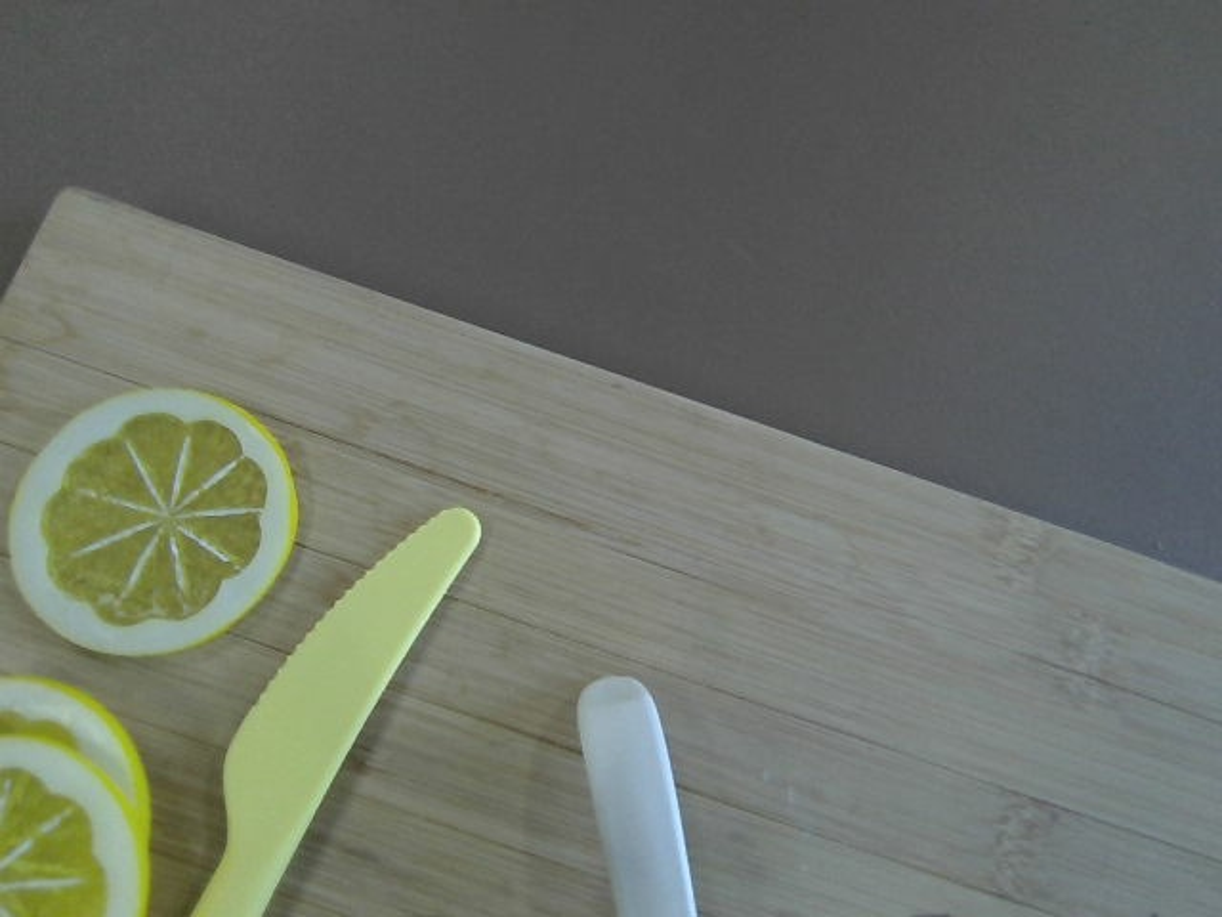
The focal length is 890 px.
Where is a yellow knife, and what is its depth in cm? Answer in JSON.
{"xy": [287, 753], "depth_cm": 17.9}
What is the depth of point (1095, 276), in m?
0.248
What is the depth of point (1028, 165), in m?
0.255
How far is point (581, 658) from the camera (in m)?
0.196
